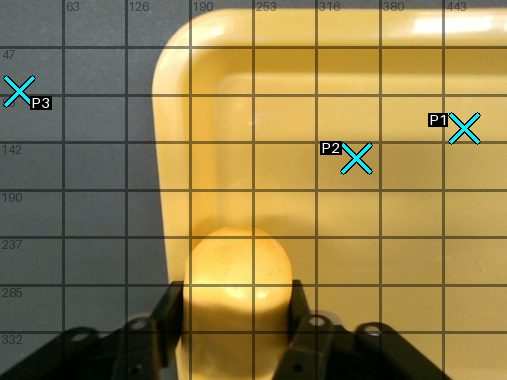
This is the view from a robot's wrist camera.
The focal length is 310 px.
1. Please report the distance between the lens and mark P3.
~172 mm
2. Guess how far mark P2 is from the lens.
~174 mm
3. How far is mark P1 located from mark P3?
~249 mm
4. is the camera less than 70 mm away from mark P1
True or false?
False
